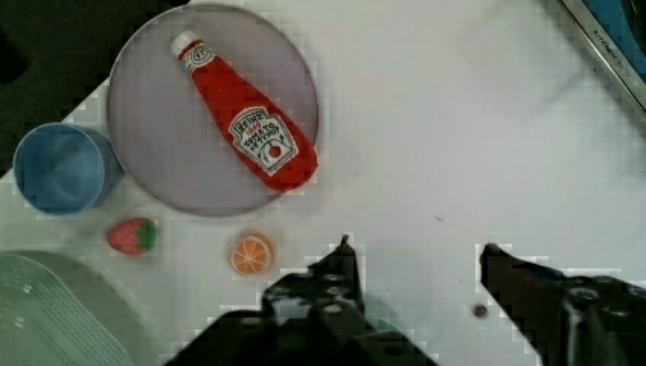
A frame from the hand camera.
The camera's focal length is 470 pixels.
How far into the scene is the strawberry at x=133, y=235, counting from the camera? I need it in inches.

21.5 inches

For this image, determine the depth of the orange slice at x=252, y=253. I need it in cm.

56.0 centimetres

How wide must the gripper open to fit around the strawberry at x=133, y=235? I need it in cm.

5.3 centimetres

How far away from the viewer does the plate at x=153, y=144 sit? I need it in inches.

22.0 inches

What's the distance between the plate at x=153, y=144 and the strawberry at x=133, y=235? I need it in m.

0.109 metres

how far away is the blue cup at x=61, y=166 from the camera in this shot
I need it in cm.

54.5 centimetres

